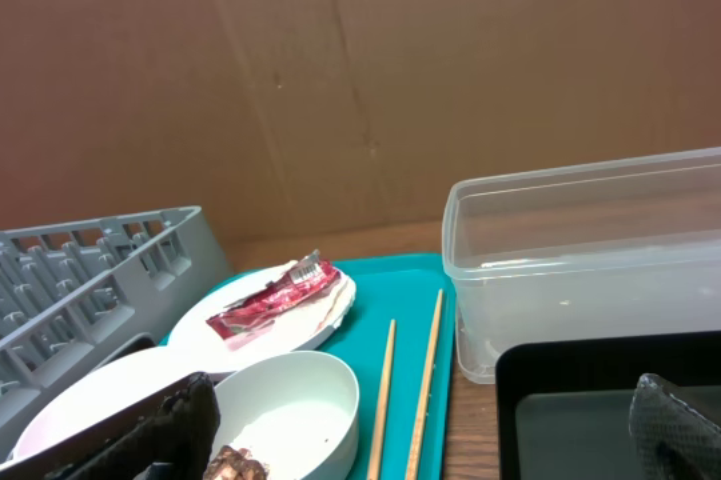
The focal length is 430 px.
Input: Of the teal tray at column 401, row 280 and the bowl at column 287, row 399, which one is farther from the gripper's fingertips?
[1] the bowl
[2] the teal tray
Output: [2]
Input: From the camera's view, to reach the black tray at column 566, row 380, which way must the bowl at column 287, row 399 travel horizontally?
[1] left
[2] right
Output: [2]
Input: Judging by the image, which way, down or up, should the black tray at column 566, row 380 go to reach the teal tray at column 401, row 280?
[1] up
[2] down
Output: [1]
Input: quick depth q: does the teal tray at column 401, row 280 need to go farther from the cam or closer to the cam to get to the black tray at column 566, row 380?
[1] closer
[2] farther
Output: [1]
